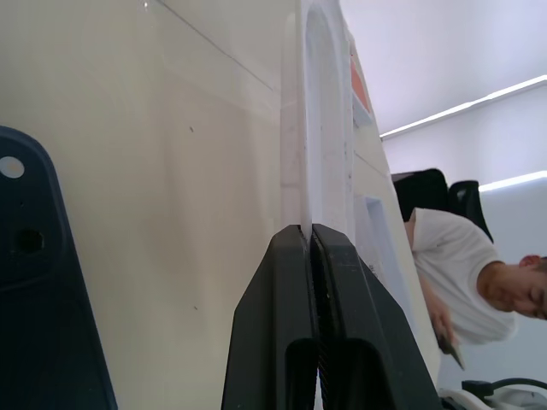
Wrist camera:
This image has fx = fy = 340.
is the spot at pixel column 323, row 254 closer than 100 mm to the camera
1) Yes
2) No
1)
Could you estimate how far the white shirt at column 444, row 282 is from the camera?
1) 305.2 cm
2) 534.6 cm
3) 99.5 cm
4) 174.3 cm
3)
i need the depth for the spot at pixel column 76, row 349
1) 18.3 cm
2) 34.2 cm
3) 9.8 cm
3)
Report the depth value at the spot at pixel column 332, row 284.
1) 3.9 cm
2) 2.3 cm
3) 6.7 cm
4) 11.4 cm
3)
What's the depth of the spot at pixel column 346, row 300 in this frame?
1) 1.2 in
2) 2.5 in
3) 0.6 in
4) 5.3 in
2)
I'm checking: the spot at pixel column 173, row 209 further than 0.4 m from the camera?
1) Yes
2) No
2)
